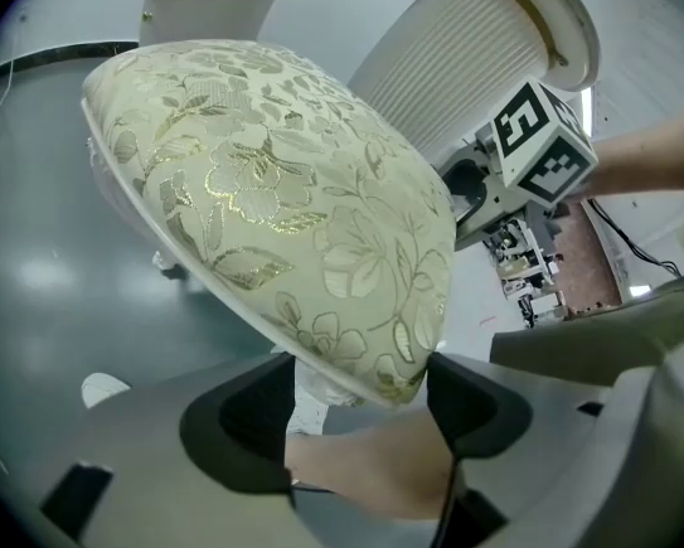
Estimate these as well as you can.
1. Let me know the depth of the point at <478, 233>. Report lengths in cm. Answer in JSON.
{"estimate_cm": 17.9}
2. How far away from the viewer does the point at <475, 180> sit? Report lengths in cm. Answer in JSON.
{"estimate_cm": 20.1}
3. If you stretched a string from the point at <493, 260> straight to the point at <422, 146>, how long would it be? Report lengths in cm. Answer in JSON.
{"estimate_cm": 316.7}
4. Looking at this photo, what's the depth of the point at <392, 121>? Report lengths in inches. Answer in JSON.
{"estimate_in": 12.0}
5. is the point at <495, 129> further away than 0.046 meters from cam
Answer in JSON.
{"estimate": true}
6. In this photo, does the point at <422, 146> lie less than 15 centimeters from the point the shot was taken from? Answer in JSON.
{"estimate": false}
